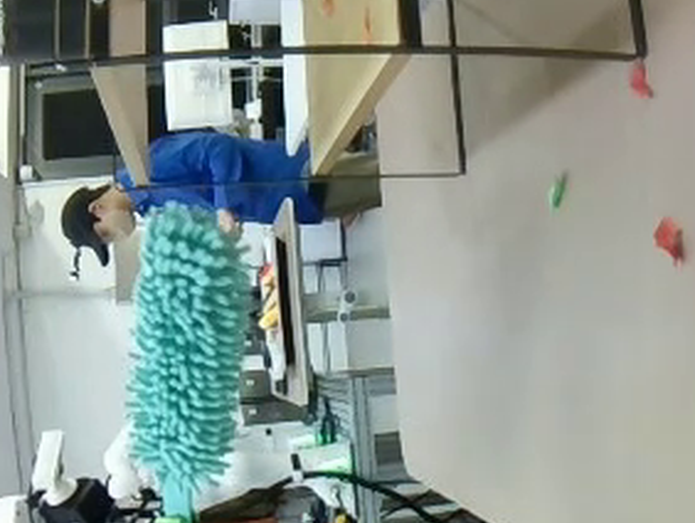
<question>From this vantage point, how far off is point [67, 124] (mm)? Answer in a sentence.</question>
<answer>The camera sees point [67, 124] at a depth of 5364 millimetres.</answer>
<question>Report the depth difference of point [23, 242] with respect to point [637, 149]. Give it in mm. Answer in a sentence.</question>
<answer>Relative to the camera, point [23, 242] is deeper than point [637, 149] by 4689 millimetres.</answer>
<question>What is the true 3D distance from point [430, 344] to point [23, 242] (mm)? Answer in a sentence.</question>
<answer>From point [430, 344] to point [23, 242] it is 4618 millimetres.</answer>
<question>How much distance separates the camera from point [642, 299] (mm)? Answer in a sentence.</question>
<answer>The range from the camera to point [642, 299] is 584 millimetres.</answer>
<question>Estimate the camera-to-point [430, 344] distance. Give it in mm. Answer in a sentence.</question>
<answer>Along the camera's viewing axis, point [430, 344] is 1154 millimetres out.</answer>
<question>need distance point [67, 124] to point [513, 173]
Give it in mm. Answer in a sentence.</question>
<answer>The Euclidean distance from point [67, 124] to point [513, 173] measures 4962 millimetres.</answer>
